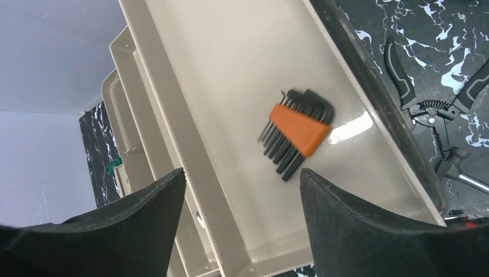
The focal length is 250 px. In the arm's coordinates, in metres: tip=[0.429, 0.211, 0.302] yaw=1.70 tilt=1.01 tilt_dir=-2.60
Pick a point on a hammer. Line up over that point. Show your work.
Hammer: pixel (448, 165)
Where the gripper would land: (286, 161)
Gap right in the picture ≈ 0.140 m
Gap up in the picture ≈ -0.013 m
Picture right, in the arm's axes = (cos(yaw), sin(yaw)) = (cos(1.70), sin(1.70)) = (-0.129, 0.992)
Picture up, in the arm's axes = (-sin(yaw), cos(yaw)) = (-0.992, -0.129)
Move = gap right × picture right + gap up × picture up = 0.140 × (-0.129, 0.992) + (-0.013) × (-0.992, -0.129) = (-0.005, 0.141) m
Target = tip + move = (0.429, 0.211) + (-0.005, 0.141) = (0.424, 0.352) m
Distance to move = √((-0.005)² + 0.141²) = 0.141 m
Lined up already (within 0.02 m)? 0.141 ≥ 0.02, so no
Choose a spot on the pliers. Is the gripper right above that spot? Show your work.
Pliers: pixel (430, 112)
Where the gripper would land: (286, 161)
Gap right in the picture ≈ 0.121 m
Gap up in the picture ≈ 0.057 m
Picture right, in the arm's axes = (cos(yaw), sin(yaw)) = (cos(1.70), sin(1.70)) = (-0.129, 0.992)
Picture up, in the arm's axes = (-sin(yaw), cos(yaw)) = (-0.992, -0.129)
Move = gap right × picture right + gap up × picture up = 0.121 × (-0.129, 0.992) + 0.057 × (-0.992, -0.129) = (-0.072, 0.113) m
Target = tip + move = (0.429, 0.211) + (-0.072, 0.113) = (0.357, 0.324) m
Distance to move = √((-0.072)² + 0.113²) = 0.134 m
Lined up (within 0.02 m)? 0.134 ≥ 0.02, so no
